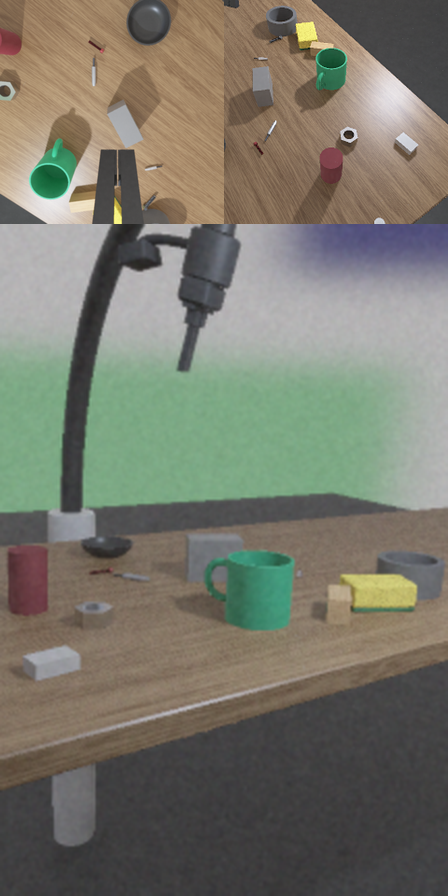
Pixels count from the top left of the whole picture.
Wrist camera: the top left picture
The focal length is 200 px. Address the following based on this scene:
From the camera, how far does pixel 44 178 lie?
0.442 meters

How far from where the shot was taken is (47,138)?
44.9 cm

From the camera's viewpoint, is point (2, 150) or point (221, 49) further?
point (2, 150)

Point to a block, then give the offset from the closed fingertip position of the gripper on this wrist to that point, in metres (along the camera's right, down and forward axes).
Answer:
(124, 123), offset (0.020, -0.008, 0.235)

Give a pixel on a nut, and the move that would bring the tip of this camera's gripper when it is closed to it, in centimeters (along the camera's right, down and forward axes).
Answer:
(13, 89), offset (-20.7, -7.7, 26.2)

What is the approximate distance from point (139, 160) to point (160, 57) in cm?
23.7

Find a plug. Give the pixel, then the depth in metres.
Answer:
(93,73), 0.409 metres

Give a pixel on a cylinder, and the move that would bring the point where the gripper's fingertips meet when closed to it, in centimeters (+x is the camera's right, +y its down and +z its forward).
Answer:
[9, 42], offset (-19.0, -15.6, 21.5)

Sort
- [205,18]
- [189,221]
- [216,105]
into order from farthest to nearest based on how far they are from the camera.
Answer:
[189,221] → [216,105] → [205,18]

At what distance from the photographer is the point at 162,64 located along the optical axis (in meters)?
0.414

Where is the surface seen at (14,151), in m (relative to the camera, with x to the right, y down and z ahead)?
(-0.227, 0.090, 0.455)

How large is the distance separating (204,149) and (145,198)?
0.186 m

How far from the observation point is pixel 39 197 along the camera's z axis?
48.2 centimetres

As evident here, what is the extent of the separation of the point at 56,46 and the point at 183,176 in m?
0.412

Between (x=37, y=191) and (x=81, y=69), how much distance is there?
0.265 m

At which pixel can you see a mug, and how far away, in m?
(52, 175), 0.465 m

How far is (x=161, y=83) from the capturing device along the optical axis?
42.3 centimetres

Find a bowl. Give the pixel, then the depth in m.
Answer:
(148, 22), 0.392 m

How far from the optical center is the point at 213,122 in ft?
1.451

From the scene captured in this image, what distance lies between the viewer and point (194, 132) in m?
0.447

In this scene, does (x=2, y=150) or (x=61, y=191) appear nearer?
(x=61, y=191)

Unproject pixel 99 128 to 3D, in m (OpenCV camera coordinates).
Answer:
(-0.029, 0.039, 0.444)

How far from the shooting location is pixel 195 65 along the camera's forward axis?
41.5 cm
